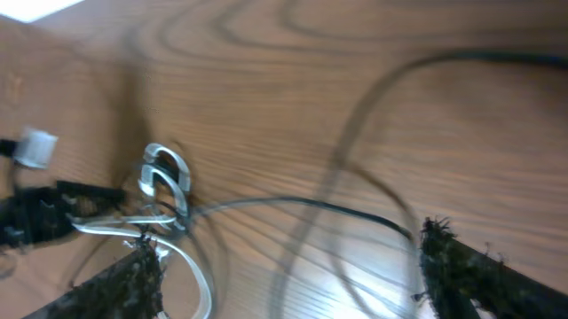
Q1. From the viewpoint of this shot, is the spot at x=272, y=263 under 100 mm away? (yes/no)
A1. no

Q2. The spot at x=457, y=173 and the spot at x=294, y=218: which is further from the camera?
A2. the spot at x=294, y=218

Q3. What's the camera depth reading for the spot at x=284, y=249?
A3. 266 mm

